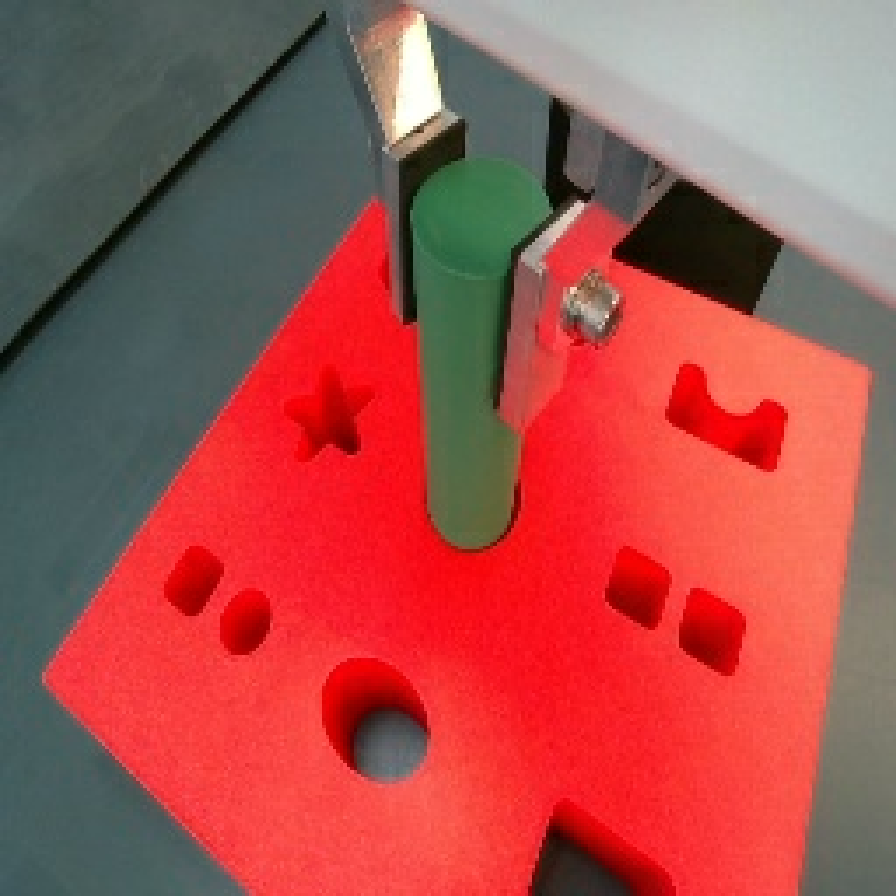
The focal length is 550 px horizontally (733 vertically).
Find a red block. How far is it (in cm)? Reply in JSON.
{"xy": [638, 670], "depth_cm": 17.3}
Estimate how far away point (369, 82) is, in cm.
12.1
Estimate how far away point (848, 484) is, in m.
0.193
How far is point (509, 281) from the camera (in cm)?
12.0
